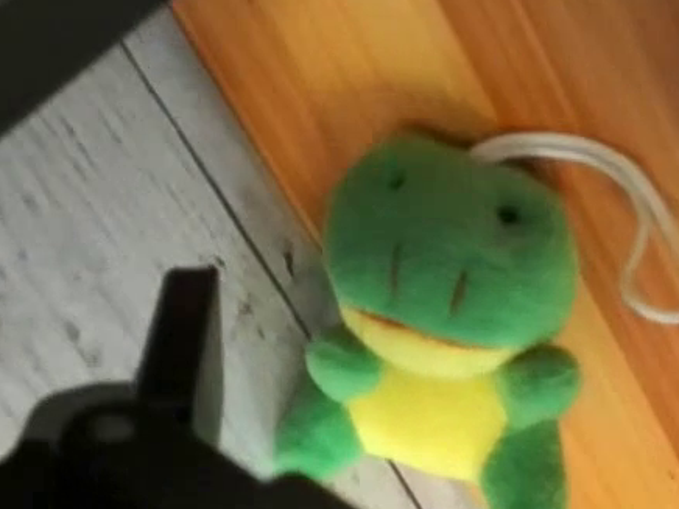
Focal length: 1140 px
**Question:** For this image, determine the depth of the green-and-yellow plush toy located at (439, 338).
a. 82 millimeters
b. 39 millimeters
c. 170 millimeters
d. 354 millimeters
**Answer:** c. 170 millimeters

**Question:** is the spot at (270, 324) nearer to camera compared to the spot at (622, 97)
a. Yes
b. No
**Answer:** b. No

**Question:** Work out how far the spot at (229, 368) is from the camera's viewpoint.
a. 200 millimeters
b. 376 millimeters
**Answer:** a. 200 millimeters

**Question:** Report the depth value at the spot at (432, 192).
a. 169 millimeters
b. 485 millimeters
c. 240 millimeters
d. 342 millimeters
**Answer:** a. 169 millimeters

